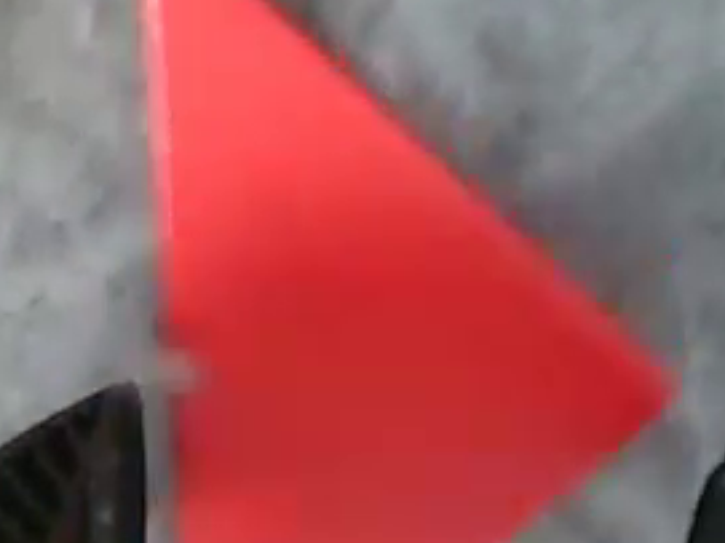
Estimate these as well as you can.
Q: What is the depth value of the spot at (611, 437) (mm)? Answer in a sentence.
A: The depth is 125 mm.
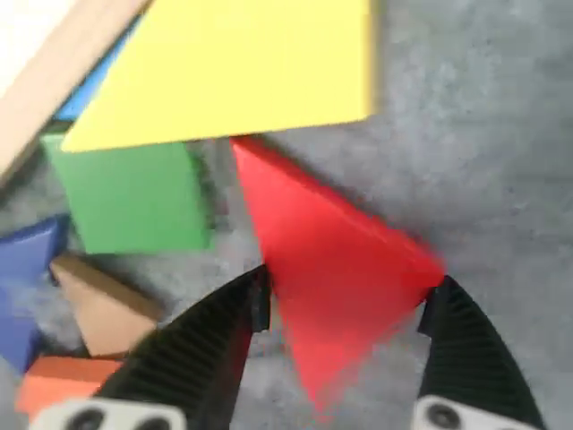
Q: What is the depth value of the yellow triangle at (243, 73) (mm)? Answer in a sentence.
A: The depth is 88 mm.
